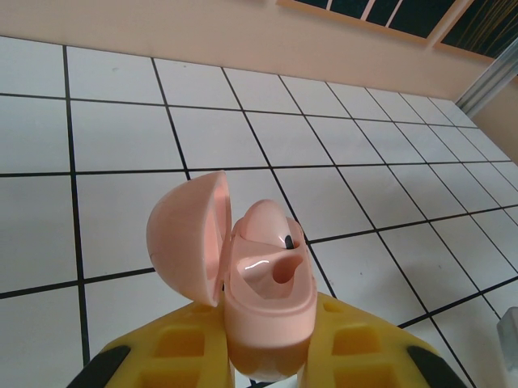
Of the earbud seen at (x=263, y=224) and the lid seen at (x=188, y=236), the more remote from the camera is the earbud.
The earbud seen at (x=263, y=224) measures 0.5 in across.
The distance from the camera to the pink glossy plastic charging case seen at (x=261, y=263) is 3.1 in.
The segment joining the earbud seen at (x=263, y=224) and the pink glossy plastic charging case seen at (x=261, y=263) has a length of 0.4 in.
